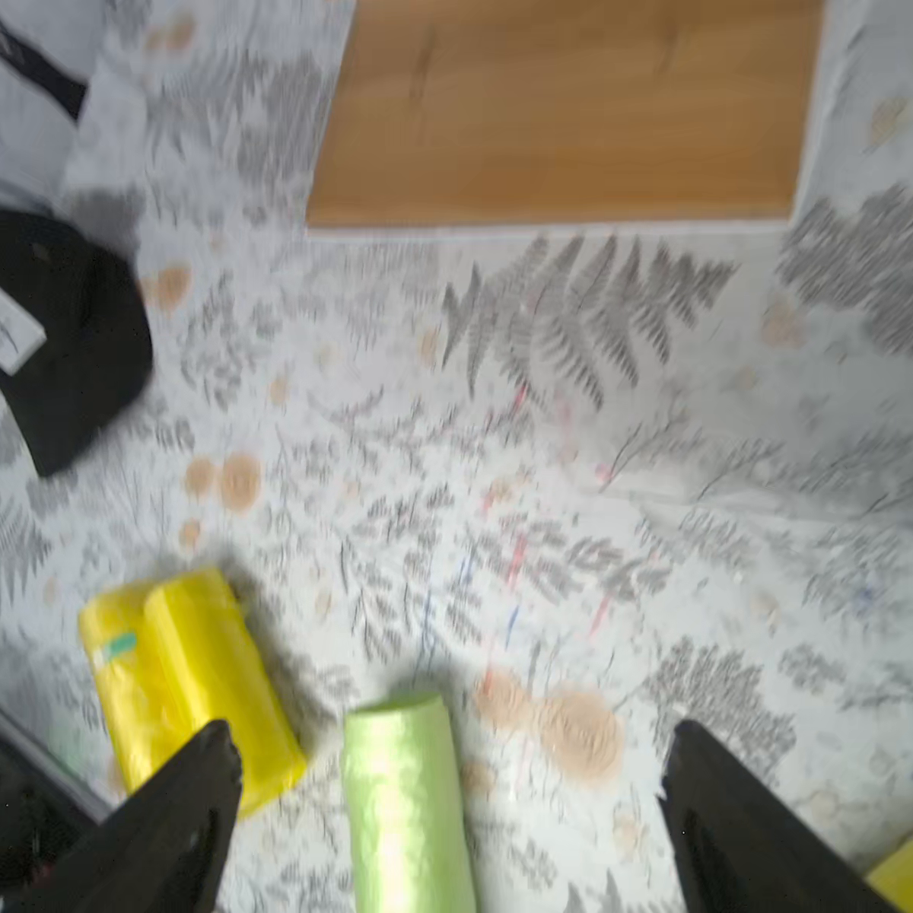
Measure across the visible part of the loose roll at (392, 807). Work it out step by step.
Physical span: about 5.4 cm
Edges: (348, 812), (463, 800)
Span in the image = sqrt((463 - 348)^2 + (812 - 800)^2) = 116 px
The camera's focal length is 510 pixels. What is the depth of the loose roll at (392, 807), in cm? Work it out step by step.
Distance = focal length * physical span / span in the image = 510 * 5.4 / 116 = 23.7 cm
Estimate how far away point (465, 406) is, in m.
0.295
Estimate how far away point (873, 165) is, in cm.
22.9
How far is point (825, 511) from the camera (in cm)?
21.8
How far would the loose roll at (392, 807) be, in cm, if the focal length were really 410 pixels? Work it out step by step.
Distance = focal length * physical span / span in the image = 410 * 5.4 / 116 = 19.1 cm
